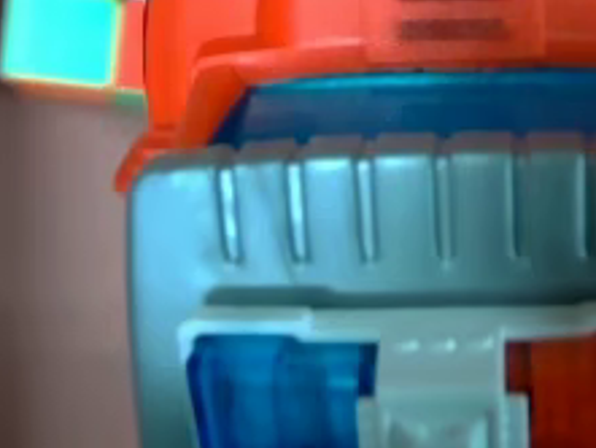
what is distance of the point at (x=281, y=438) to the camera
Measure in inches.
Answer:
about 2.5in
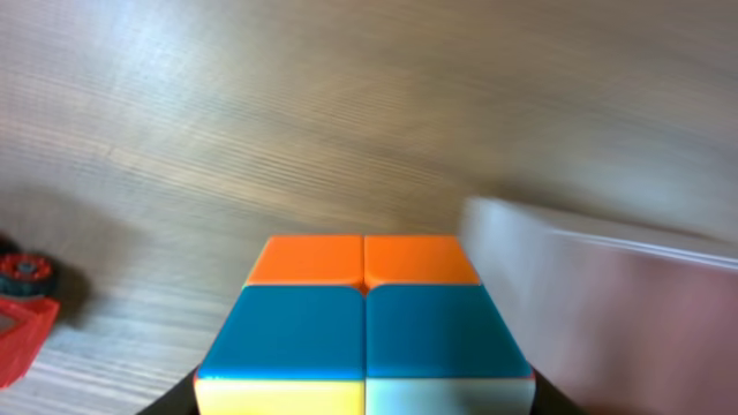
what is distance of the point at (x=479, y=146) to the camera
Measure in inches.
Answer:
about 8.8in
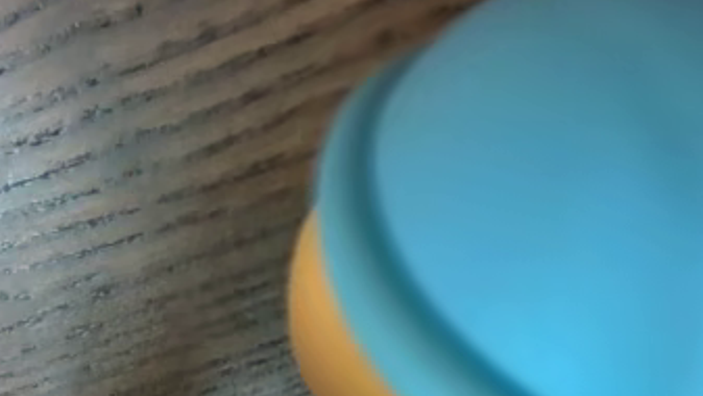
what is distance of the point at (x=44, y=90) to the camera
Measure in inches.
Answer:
about 3.2in
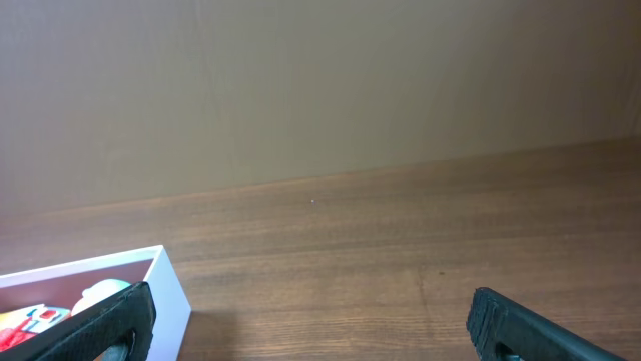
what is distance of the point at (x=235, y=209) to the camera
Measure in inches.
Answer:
about 22.5in
